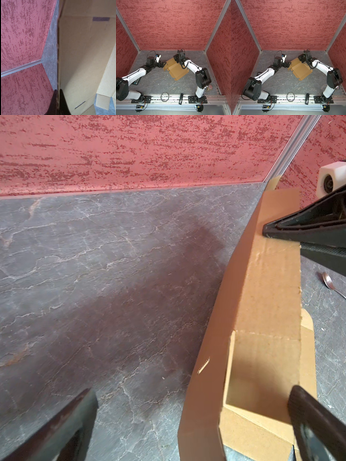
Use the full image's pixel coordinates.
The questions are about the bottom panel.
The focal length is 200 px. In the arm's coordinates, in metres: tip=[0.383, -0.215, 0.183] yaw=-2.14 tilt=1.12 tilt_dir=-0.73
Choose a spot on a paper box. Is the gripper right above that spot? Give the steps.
Paper box: at (268, 294)
Where the gripper would land: (145, 422)
Error right in the image ~ 0.053 m
Error up in the image ~ 0.060 m
Image right, in the arm's axes = (cos(yaw), sin(yaw)) = (cos(-2.14), sin(-2.14)) = (-0.539, -0.842)
Image up, in the arm's axes = (-sin(yaw), cos(yaw)) = (0.842, -0.539)
Move = error right * image right + error up * image up = 0.053 * (-0.539, -0.842) + 0.060 * (0.842, -0.539) = (0.022, -0.077) m
New position = tip + move = (0.383, -0.215) + (0.022, -0.077) = (0.405, -0.292) m
Length of the move = sqrt(0.022**2 + (-0.077)**2) = 0.080 m
Lined up (within 0.02 m)? 0.080 >= 0.02, so no
